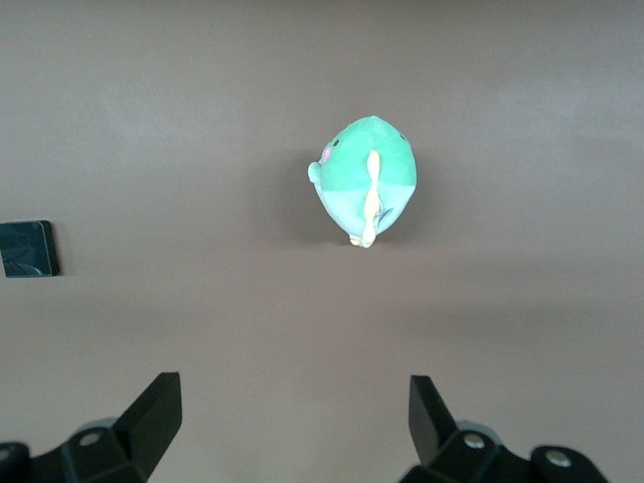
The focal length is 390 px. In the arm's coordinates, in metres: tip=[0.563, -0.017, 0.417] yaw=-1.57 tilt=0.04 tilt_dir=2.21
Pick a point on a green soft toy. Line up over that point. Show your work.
Green soft toy: pixel (363, 176)
Spot straight below the gripper: (323, 243)
Gap right in the picture: about 0.045 m
Gap up in the picture: about 0.093 m
Picture right, in the arm's axes = (cos(yaw), sin(yaw)) = (cos(-1.57), sin(-1.57)) = (0.001, -1.000)
Picture up, in the arm's axes = (-sin(yaw), cos(yaw)) = (1.000, 0.001)
Move = gap right * picture right + gap up * picture up = 0.045 * (0.001, -1.000) + 0.093 * (1.000, 0.001) = (0.093, -0.045) m
Target = tip + move = (0.563, -0.017) + (0.093, -0.045) = (0.656, -0.062) m
Length of the move = sqrt(0.093^2 + (-0.045)^2) = 0.103 m
Already lined up (within 0.02 m)? 0.103 >= 0.02, so no
